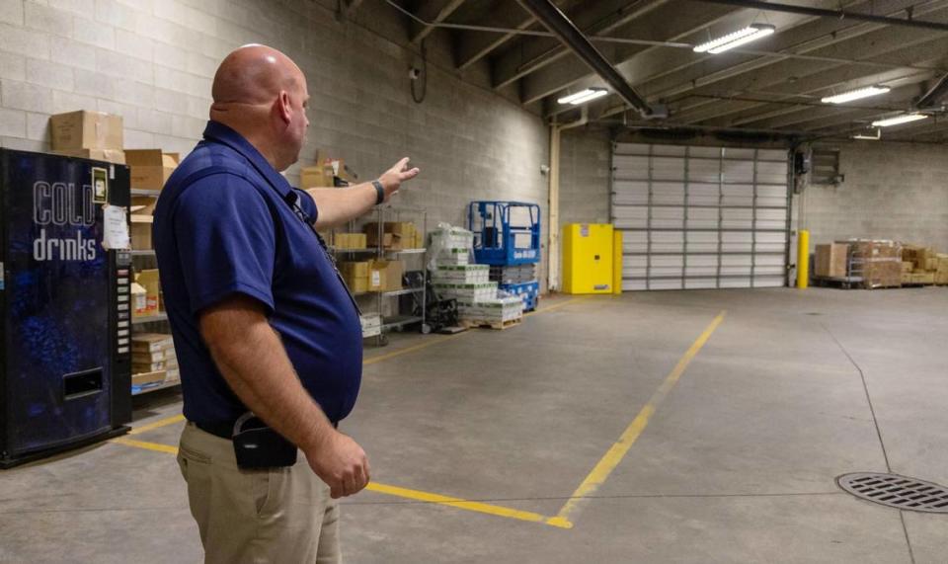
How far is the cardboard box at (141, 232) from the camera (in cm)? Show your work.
Endpoints: (141, 214), (141, 250)
True size ≈ 34.0 cm
Size in the image = 250 - 214 = 36 px
Focal length ≈ 630 px
Distance = focal length * true size / size in the image = 630 * 34.0 / 36 = 595.0 cm
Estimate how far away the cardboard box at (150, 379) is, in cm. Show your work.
Endpoints: (131, 380), (165, 376)
True size ≈ 30.9 cm
Size in the image = sqrt((165 - 131)^2 + (380 - 376)^2) = 34 px
Distance = focal length * true size / size in the image = 630 * 30.9 / 34 = 572.6 cm
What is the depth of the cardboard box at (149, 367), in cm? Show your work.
Endpoints: (131, 367), (167, 366)
True size ≈ 32.7 cm
Size in the image = sqrt((167 - 131)^2 + (367 - 366)^2) = 36 px
Distance = focal length * true size / size in the image = 630 * 32.7 / 36 = 572.2 cm
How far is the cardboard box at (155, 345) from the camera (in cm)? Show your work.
Endpoints: (131, 343), (173, 343)
True size ≈ 38.2 cm
Size in the image = 173 - 131 = 42 px
Distance = focal length * true size / size in the image = 630 * 38.2 / 42 = 573.0 cm
